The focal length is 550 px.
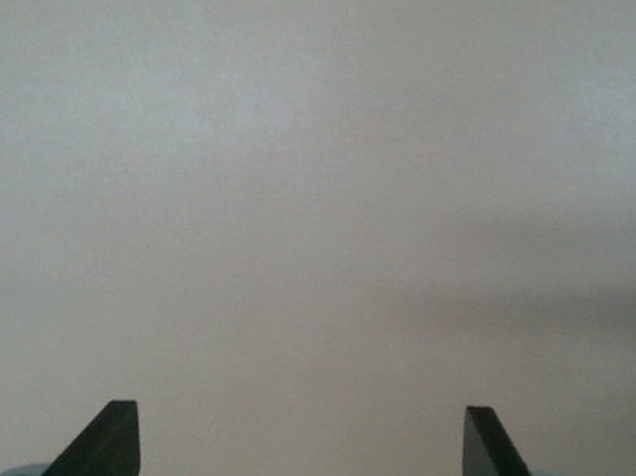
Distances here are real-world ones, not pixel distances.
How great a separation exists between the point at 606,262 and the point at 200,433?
501mm

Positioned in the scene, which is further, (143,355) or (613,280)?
(143,355)

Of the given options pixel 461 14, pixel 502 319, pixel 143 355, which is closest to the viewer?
pixel 461 14

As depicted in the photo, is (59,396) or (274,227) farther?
(59,396)

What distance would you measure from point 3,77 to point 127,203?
19.4cm

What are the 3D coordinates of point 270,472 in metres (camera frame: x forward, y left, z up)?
(0.657, 0.056, -0.277)

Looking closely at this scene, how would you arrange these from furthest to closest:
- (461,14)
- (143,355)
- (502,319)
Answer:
(143,355)
(502,319)
(461,14)

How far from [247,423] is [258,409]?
2.3 cm

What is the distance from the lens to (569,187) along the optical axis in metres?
0.582

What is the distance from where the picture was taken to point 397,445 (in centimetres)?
63.9

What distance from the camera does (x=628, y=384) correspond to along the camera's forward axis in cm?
60.5

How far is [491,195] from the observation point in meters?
0.590

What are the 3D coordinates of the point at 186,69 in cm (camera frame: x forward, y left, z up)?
(60.0, 14.3, 18.3)

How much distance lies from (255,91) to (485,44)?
248 mm

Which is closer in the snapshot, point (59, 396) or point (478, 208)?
point (478, 208)

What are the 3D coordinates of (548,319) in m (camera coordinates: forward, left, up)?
(0.603, -0.255, -0.091)

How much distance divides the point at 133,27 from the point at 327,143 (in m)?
0.244

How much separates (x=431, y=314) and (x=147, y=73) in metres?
0.409

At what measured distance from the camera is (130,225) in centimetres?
63.0

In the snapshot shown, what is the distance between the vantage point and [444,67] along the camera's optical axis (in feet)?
1.889

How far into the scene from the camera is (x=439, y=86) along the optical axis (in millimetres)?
579

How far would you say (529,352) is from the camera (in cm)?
61.0

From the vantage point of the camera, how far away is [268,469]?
0.657m
